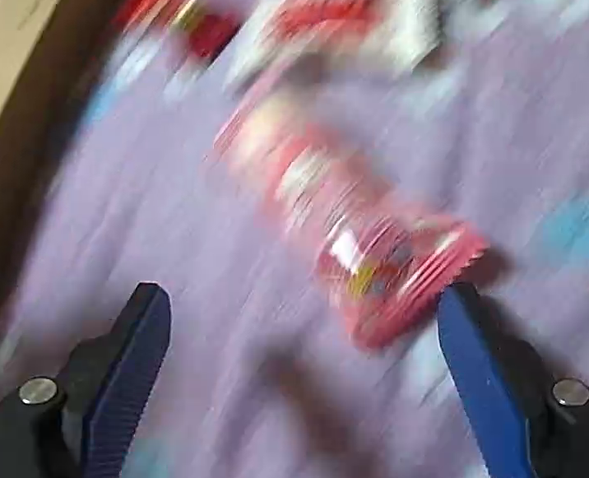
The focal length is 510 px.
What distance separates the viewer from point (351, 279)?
0.13m

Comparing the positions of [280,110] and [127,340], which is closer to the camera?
[127,340]

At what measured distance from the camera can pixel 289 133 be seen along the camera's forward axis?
0.15 m

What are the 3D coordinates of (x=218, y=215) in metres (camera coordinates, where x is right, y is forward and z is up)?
(-0.026, 0.169, 0.008)

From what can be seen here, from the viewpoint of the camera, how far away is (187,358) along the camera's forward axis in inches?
6.22

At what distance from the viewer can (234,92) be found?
0.600 feet

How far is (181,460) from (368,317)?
0.08 metres

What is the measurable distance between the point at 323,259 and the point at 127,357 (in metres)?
0.06

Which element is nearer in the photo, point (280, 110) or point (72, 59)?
point (280, 110)

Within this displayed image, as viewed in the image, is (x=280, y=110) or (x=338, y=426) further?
(x=280, y=110)

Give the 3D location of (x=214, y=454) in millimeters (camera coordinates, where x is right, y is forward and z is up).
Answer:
(-24, 143, -66)

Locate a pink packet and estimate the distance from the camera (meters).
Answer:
(356,232), 0.128 meters

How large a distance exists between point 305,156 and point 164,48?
0.362ft

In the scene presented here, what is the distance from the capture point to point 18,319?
0.20 meters

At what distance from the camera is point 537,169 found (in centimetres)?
12.3

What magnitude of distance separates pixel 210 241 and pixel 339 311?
0.173 feet

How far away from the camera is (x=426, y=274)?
0.395 feet

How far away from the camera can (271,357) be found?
5.71 inches
